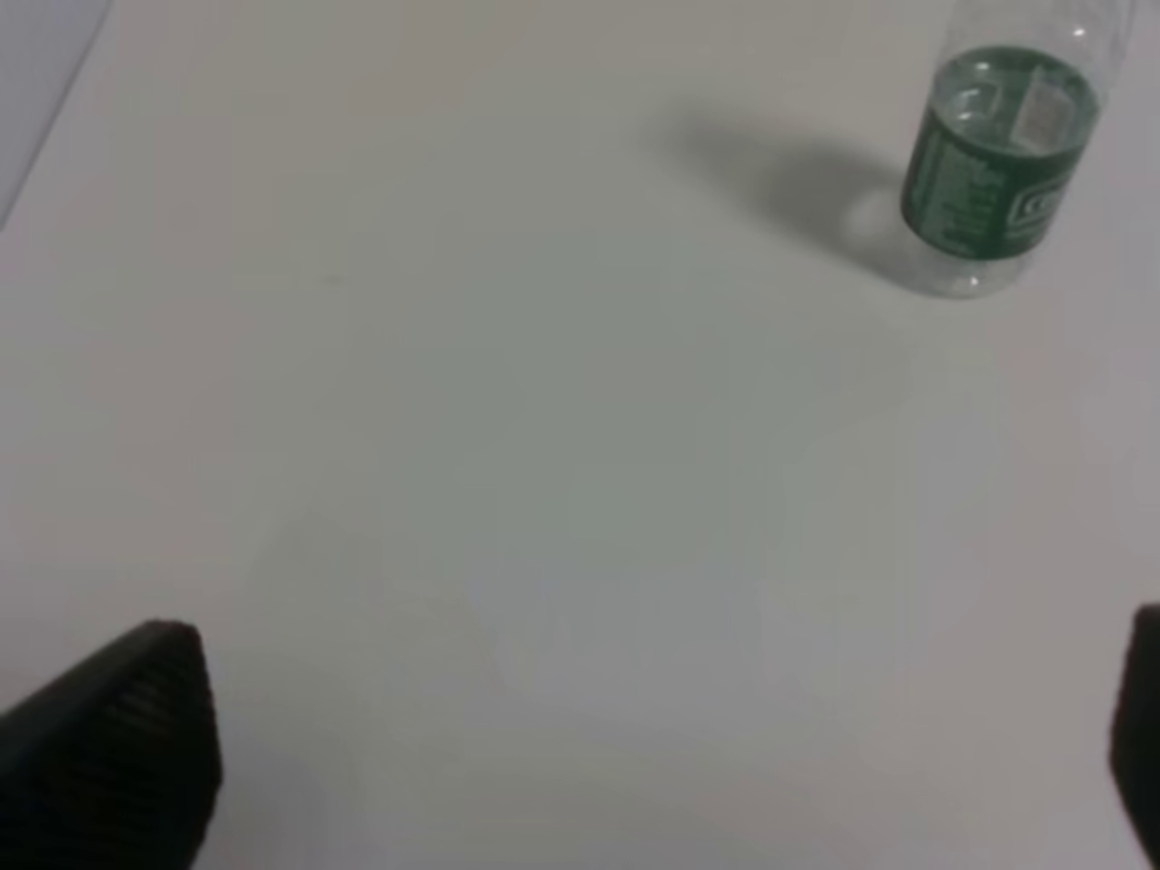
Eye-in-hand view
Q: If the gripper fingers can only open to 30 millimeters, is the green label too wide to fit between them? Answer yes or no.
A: yes
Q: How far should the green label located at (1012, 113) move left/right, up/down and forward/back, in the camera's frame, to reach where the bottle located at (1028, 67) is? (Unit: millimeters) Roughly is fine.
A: 3 millimeters right, then 14 millimeters up, then 6 millimeters back
